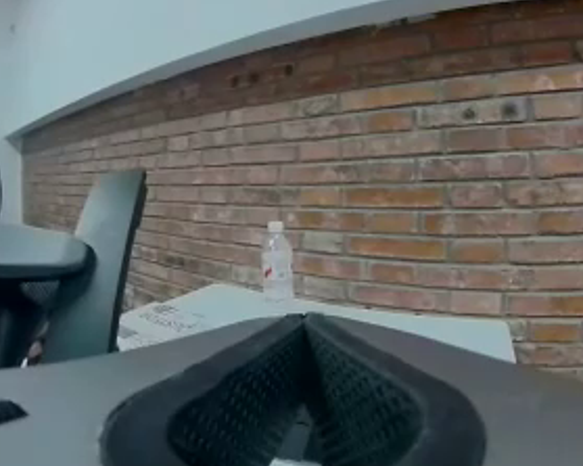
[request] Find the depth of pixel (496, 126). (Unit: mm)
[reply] 565 mm
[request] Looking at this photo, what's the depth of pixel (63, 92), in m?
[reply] 1.253 m
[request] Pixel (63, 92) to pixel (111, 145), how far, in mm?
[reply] 406 mm
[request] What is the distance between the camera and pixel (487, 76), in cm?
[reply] 55.0 cm
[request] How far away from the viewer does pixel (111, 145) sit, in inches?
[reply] 50.8 in
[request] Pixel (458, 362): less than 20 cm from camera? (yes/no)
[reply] yes
